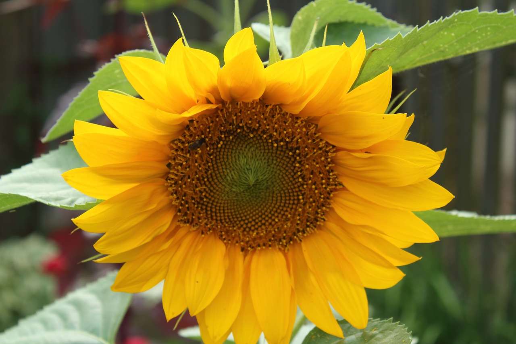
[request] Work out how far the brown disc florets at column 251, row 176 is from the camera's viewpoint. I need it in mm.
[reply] 444mm
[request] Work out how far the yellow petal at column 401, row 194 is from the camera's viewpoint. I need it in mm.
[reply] 393mm
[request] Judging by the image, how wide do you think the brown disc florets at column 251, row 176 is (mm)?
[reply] 101mm
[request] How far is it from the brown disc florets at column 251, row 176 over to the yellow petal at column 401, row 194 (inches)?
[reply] 3.8in
